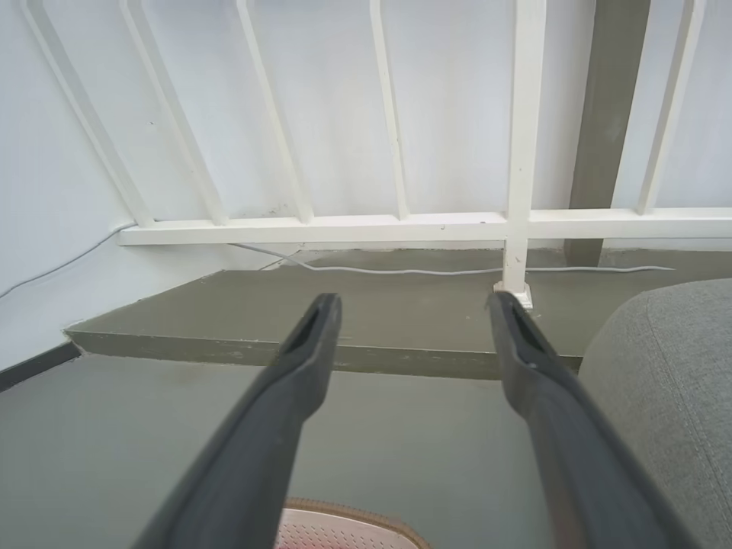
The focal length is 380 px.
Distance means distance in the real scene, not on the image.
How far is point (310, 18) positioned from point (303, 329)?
2.814 ft

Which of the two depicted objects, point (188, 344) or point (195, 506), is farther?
point (188, 344)

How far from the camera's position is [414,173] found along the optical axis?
0.89 meters

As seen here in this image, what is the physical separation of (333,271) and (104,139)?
0.54 metres

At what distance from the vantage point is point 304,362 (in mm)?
82

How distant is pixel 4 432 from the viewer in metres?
0.79

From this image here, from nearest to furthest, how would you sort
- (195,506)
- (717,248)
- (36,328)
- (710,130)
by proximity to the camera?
(195,506)
(710,130)
(717,248)
(36,328)

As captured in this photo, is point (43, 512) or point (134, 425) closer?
point (43, 512)

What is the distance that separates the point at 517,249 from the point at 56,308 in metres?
1.02

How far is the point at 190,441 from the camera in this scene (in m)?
0.69

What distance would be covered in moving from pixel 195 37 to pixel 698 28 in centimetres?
91.7

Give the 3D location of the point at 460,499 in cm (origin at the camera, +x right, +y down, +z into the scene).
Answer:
(13.5, 32.3, 52.0)

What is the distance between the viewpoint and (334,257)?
3.297 feet

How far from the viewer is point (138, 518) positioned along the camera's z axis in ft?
1.93

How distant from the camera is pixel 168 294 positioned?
98.8 centimetres

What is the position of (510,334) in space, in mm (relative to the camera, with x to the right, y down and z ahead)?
(35, 14, 87)

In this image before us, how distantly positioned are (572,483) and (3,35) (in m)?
0.99

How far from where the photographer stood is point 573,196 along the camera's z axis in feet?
2.58

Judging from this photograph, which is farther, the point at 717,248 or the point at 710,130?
the point at 717,248

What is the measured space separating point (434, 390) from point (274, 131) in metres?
0.54

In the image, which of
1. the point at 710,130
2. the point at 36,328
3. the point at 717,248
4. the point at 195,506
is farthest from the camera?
the point at 36,328

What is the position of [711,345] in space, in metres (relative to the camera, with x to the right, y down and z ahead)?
(0.280, 0.058, 0.271)

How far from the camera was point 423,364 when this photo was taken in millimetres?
694
